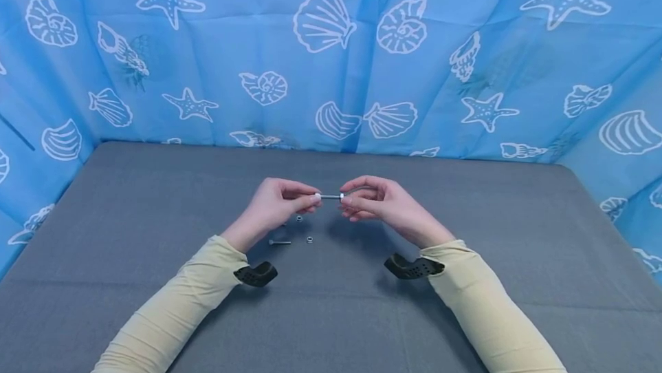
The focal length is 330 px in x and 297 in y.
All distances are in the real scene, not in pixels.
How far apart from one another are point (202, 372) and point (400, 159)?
54.6 centimetres

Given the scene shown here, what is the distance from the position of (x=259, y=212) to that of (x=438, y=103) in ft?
1.303

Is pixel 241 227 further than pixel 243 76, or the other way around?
pixel 243 76

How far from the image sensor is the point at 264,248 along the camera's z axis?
52.8 cm

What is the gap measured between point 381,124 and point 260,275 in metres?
0.388

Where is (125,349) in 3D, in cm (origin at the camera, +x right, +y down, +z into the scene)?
(-22.4, 19.8, 33.3)

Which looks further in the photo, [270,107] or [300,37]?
[270,107]

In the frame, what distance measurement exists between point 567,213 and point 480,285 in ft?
1.157

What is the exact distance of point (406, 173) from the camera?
67.5 cm

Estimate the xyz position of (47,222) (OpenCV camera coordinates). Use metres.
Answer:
(-0.502, 0.073, 0.518)

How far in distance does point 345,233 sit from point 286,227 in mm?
102

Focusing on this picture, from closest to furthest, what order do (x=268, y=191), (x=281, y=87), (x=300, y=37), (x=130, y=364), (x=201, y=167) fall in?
(x=130, y=364) → (x=268, y=191) → (x=300, y=37) → (x=281, y=87) → (x=201, y=167)

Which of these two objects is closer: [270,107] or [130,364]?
[130,364]

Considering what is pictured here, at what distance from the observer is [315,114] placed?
0.634 metres

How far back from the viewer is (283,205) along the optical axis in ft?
1.446

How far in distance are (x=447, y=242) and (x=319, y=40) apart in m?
0.379

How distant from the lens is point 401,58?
54.2cm

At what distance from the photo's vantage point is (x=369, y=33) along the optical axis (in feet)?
1.569

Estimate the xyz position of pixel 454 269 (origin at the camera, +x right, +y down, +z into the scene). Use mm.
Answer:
(144, 109, 414)

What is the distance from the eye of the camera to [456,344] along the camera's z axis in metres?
0.470

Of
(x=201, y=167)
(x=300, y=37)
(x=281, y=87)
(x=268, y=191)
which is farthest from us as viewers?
(x=201, y=167)

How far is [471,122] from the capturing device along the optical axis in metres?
0.655

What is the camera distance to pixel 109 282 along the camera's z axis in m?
0.458
